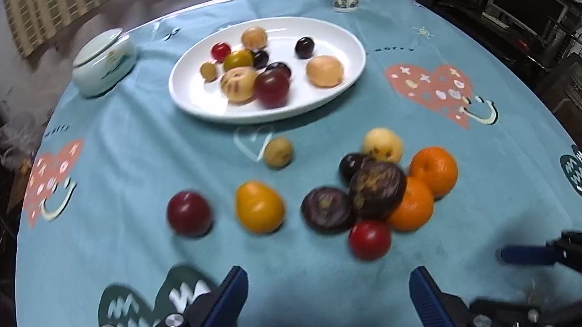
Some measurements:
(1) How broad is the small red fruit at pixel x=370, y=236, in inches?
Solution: 1.2
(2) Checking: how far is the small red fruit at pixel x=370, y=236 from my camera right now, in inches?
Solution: 7.2
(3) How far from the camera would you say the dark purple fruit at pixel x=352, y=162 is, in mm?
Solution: 212
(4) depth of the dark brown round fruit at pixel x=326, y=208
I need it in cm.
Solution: 19.9
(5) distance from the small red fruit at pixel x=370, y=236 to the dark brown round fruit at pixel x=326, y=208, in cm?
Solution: 4.1
